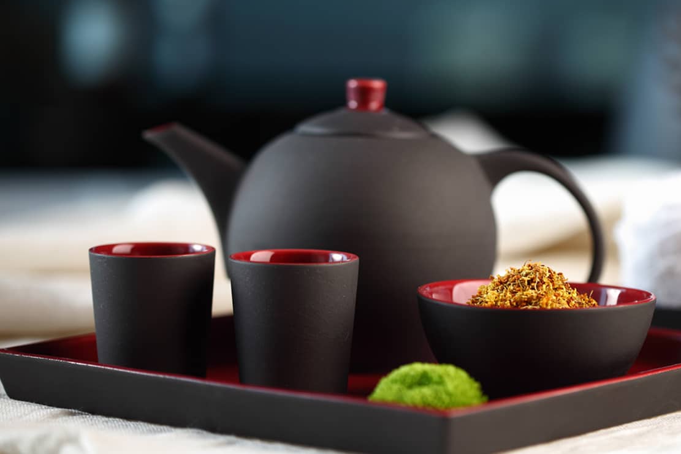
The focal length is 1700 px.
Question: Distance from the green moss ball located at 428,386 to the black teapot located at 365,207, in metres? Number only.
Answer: 0.160

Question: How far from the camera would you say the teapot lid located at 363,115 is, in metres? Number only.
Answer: 0.893

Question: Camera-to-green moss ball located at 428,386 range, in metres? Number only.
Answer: 0.707

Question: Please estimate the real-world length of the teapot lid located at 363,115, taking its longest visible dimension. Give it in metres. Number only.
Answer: 0.069

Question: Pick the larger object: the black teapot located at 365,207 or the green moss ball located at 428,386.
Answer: black teapot

